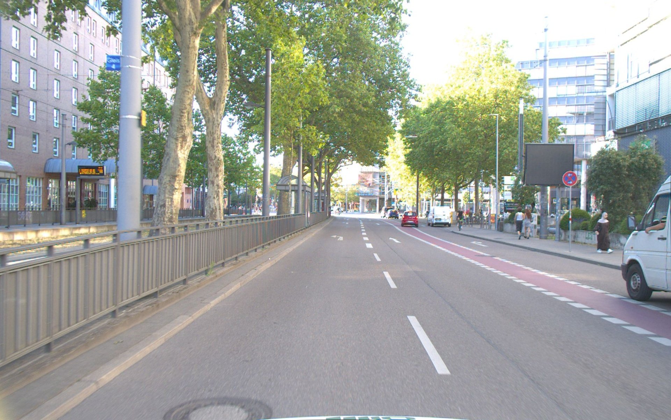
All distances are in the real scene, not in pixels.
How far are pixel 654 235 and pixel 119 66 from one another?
31.2 ft

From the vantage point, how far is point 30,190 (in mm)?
52569

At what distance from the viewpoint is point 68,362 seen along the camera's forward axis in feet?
16.9

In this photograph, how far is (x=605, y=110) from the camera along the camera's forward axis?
42237 millimetres

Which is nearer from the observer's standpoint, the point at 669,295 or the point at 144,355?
the point at 144,355

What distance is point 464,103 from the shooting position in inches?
2339

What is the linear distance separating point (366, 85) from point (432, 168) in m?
41.8

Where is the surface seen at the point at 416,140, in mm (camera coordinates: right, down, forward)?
(8805, -7350, 65696)

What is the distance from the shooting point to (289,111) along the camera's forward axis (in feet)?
104

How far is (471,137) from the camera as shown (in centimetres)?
6580

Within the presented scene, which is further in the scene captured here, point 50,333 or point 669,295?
point 669,295

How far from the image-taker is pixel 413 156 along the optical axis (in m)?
68.6

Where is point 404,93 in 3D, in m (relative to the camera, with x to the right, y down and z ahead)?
(4.72, -7.97, 41.73)

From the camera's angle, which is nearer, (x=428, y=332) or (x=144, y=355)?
(x=144, y=355)

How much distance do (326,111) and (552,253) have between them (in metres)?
18.2

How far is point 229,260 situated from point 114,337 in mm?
6443

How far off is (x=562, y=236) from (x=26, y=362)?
2978 cm

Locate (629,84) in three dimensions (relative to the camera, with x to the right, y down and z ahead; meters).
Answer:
(19.57, -7.90, 38.28)

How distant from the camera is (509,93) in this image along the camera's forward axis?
57.6 meters

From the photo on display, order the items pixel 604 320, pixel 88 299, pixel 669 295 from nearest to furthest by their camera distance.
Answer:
pixel 88 299 < pixel 604 320 < pixel 669 295

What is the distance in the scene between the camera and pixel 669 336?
7.67m

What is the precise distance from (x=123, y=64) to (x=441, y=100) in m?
56.7

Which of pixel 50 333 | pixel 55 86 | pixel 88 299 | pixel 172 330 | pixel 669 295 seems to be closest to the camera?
pixel 50 333
